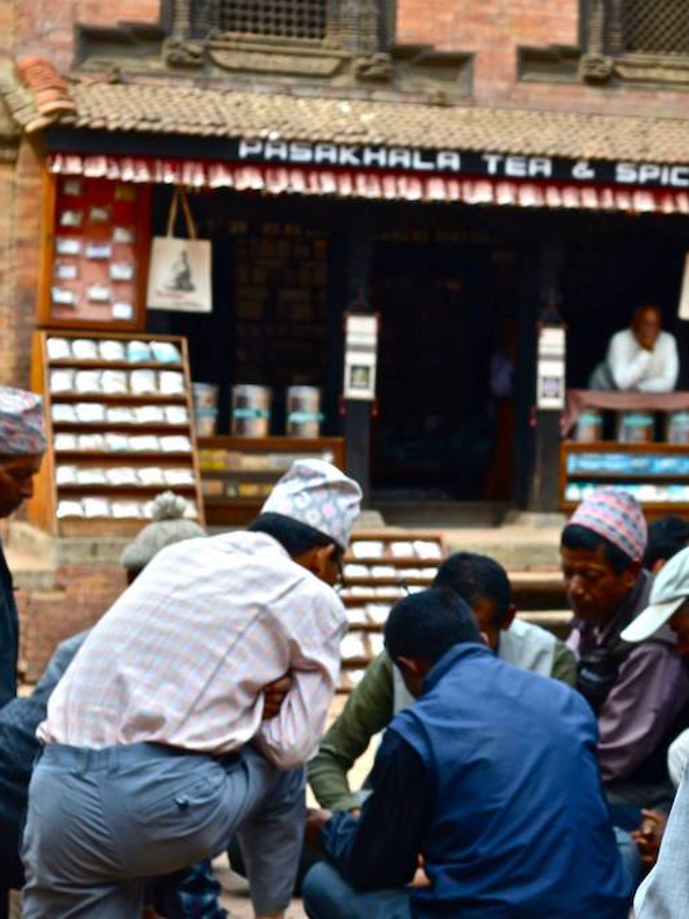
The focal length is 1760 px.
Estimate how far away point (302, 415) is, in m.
13.453
